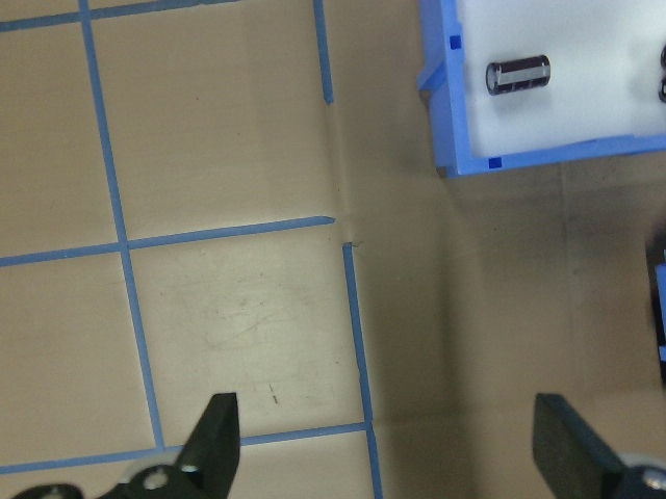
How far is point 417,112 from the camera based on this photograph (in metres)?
0.506

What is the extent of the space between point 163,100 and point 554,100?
401mm

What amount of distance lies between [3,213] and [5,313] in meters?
0.110

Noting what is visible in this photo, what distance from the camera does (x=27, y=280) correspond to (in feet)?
1.729

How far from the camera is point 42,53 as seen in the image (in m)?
0.503

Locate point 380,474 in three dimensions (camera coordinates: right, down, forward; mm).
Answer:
(49, 255, 547)

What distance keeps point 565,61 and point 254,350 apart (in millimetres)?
440

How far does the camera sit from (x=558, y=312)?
20.72 inches

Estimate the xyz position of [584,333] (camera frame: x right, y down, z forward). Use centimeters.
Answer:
(27.1, 9.1, 52.8)

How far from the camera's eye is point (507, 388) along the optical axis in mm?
535

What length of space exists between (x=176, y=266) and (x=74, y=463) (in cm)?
25.9

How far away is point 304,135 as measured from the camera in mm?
510

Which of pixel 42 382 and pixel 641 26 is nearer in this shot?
pixel 641 26

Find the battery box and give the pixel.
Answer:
[436,94]

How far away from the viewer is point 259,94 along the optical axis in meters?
0.506

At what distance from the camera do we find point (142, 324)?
0.531 m
